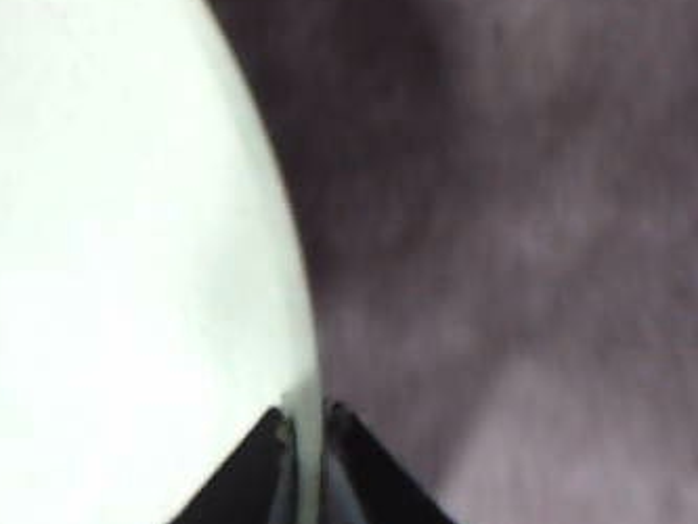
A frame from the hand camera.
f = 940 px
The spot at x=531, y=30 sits 5.3 in from the camera.
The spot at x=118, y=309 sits 6.1 in from the camera.
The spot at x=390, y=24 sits 5.4 in from the camera.
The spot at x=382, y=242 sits 5.8 in from the camera.
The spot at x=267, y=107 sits 5.7 in from the camera.
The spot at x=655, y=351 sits 5.6 in from the camera.
